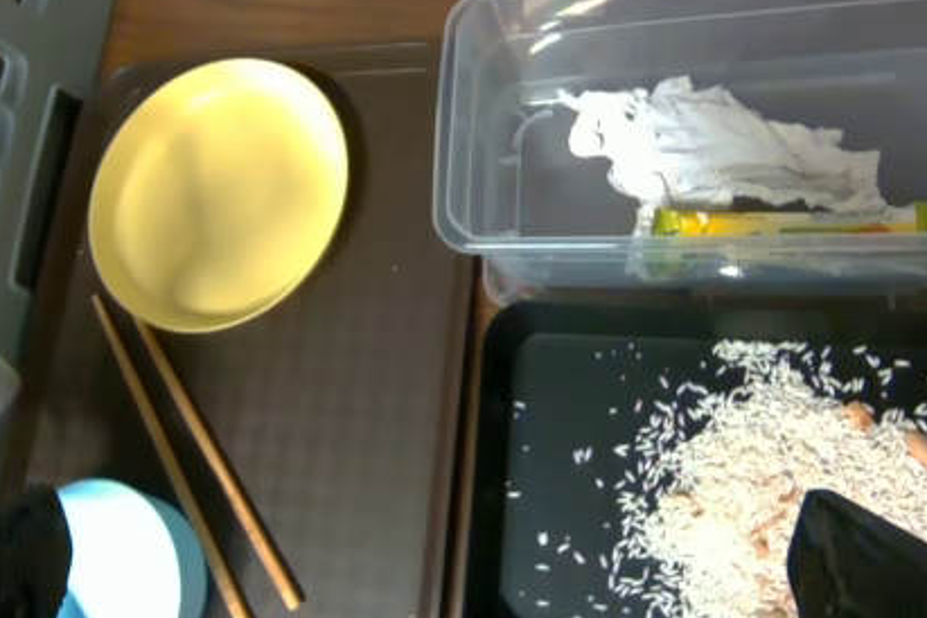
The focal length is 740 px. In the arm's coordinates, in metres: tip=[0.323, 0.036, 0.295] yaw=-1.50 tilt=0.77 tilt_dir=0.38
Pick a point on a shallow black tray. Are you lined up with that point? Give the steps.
Shallow black tray: at (544, 373)
Spot straight below the gripper: (593, 519)
Error right in the image ≈ -0.021 m
Error up in the image ≈ 0.075 m
Image right, in the arm's axes = (cos(yaw), sin(yaw)) = (cos(-1.50), sin(-1.50)) = (0.071, -0.997)
Image up, in the arm's axes = (-sin(yaw), cos(yaw)) = (0.997, 0.071)
Move = error right · image right + error up · image up = -0.021 · (0.071, -0.997) + 0.075 · (0.997, 0.071) = (0.073, 0.026) m
Target = tip + move = (0.323, 0.036) + (0.073, 0.026) = (0.396, 0.062) m
Length of the move = √(0.073² + 0.026²) = 0.077 m
Lined up (within 0.02 m)? 0.077 ≥ 0.02, so no
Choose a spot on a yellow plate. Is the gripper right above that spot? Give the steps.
Yellow plate: at (217, 195)
Spot straight below the gripper: (593, 519)
Error right in the image ≈ -0.230 m
Error up in the image ≈ 0.203 m
Image right, in the arm's axes = (cos(yaw), sin(yaw)) = (cos(-1.50), sin(-1.50)) = (0.071, -0.997)
Image up, in the arm's axes = (-sin(yaw), cos(yaw)) = (0.997, 0.071)
Move = error right · image right + error up · image up = -0.230 · (0.071, -0.997) + 0.203 · (0.997, 0.071) = (0.186, 0.244) m
Target = tip + move = (0.323, 0.036) + (0.186, 0.244) = (0.509, 0.280) m
Length of the move = √(0.186² + 0.244²) = 0.307 m
Lined up (within 0.02 m)? 0.307 ≥ 0.02, so no
